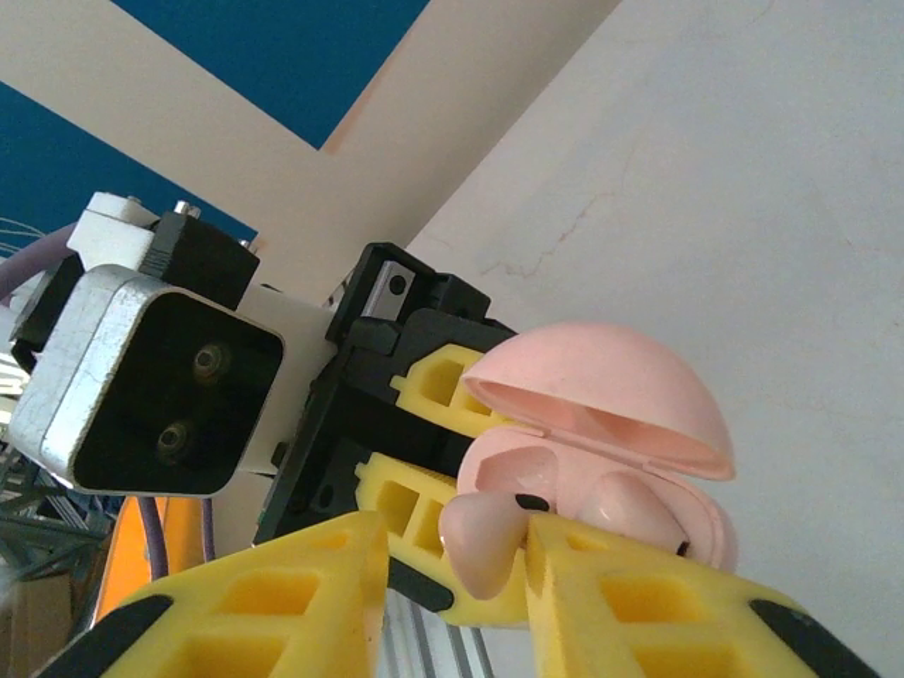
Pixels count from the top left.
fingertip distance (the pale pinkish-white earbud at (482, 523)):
1.1 cm
